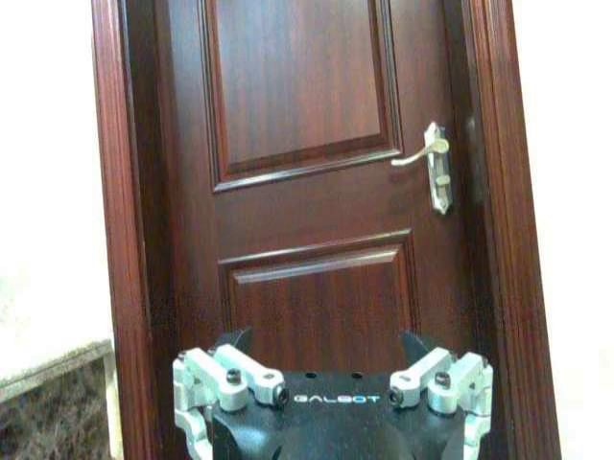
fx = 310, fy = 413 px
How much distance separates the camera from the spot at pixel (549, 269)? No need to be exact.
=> 56 cm.
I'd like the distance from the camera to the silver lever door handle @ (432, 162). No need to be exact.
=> 67 cm.
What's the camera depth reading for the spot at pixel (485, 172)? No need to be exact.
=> 57 cm.
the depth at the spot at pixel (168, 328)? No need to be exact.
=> 72 cm.
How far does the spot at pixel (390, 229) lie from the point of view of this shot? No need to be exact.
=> 69 cm.
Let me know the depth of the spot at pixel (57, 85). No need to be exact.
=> 70 cm.
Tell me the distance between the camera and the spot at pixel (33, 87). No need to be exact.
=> 71 cm.
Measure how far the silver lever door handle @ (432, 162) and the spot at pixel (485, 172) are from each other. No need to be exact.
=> 12 cm.
